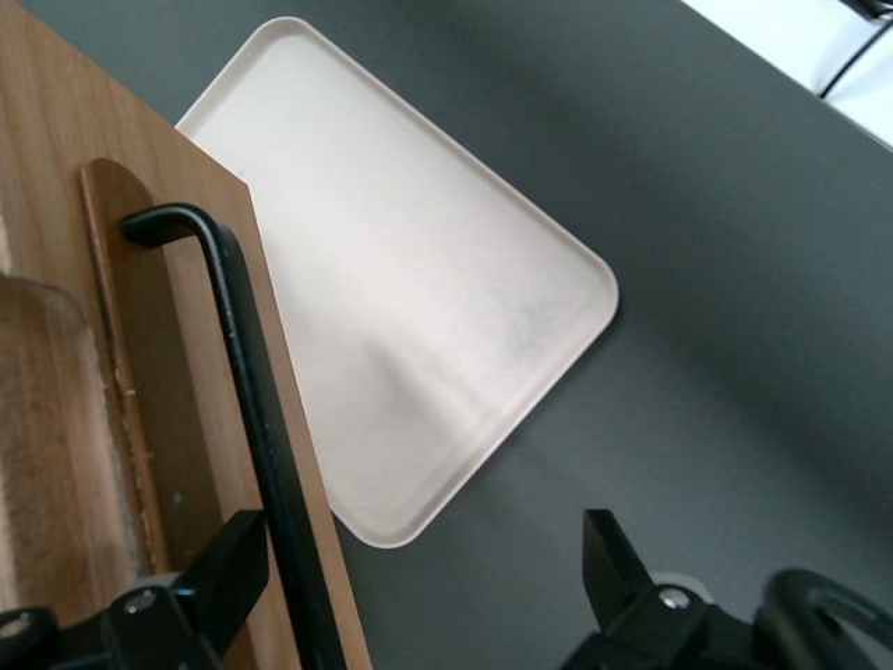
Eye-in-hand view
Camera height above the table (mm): 403
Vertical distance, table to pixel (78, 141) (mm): 266
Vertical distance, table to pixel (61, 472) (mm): 288
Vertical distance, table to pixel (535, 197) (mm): 0
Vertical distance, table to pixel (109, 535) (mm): 281
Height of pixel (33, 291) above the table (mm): 288
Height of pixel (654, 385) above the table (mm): 0
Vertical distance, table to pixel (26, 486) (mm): 296
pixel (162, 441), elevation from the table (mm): 263
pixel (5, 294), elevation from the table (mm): 294
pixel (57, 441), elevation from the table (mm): 287
